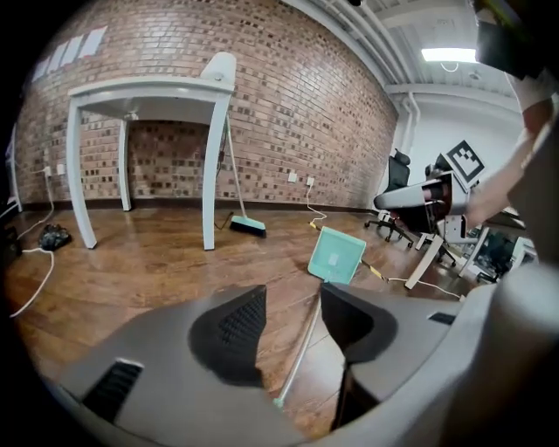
The mint-green scoop located at (336, 255) from the spot at (305, 221), distance?
1. 149 millimeters 2. 247 millimeters 3. 679 millimeters 4. 409 millimeters
-> 3
Which one's nearer, the spot at (305, 221) or the mint-green scoop located at (336, 255)?
1. the mint-green scoop located at (336, 255) 2. the spot at (305, 221)
-> 1
Compute the depth of the spot at (217, 261) in camera coordinates.
1. 291 millimeters 2. 556 millimeters
-> 2
